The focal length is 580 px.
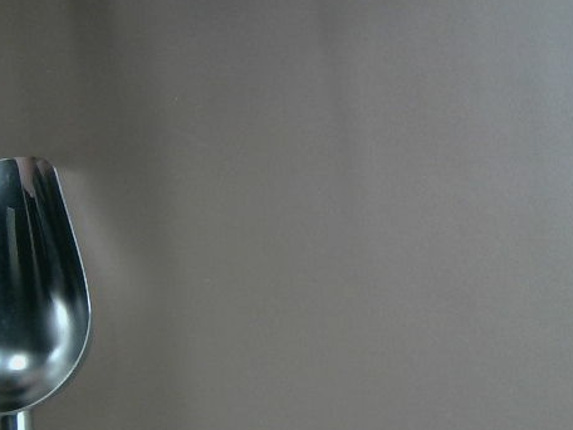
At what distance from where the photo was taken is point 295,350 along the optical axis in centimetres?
35.7

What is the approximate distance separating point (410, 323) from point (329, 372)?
2.30 inches

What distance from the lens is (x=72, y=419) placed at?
0.355 metres

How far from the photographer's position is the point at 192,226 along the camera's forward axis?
35.9cm

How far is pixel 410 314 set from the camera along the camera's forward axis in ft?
1.172

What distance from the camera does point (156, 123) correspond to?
0.360m

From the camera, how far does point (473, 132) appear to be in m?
0.361

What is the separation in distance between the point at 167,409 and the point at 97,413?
1.67 inches

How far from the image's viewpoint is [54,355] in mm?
324

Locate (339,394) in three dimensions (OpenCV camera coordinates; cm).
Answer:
(3.3, 11.1, 35.6)

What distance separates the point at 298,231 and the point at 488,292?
12.4 centimetres

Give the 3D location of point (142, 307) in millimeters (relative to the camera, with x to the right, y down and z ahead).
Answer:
(-88, 56, 358)

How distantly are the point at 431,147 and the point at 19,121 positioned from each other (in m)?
0.253

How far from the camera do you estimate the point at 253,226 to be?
359mm

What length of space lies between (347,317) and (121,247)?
0.145 meters

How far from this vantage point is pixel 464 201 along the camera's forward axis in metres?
0.359

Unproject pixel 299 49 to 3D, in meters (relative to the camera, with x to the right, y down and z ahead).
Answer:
(0.008, -0.102, 0.362)

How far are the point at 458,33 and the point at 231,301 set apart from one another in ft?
0.717
